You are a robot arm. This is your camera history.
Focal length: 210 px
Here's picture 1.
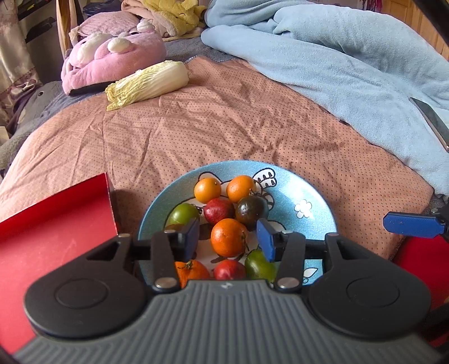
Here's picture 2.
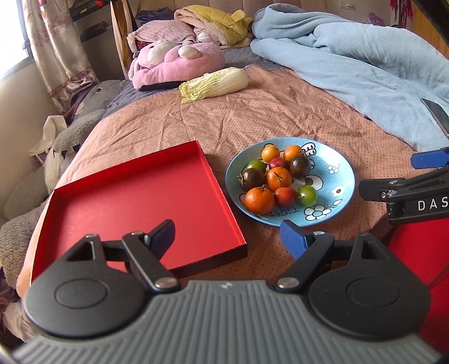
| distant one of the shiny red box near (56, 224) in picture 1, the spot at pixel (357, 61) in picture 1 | spot at pixel (357, 61) in picture 1 |
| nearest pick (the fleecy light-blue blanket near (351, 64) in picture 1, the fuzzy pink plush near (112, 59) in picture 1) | fleecy light-blue blanket |
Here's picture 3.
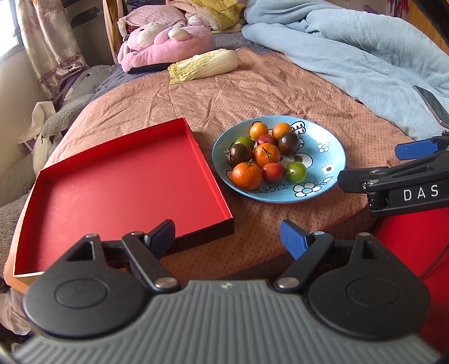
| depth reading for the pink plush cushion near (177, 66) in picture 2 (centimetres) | 63 |
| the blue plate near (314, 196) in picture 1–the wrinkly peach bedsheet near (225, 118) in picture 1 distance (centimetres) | 22 |
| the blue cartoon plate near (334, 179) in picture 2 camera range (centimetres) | 31 |
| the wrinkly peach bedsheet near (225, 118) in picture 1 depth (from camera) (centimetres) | 37 |
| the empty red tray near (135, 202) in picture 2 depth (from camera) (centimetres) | 33 |
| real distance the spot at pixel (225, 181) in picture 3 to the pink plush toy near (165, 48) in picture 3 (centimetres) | 58 |
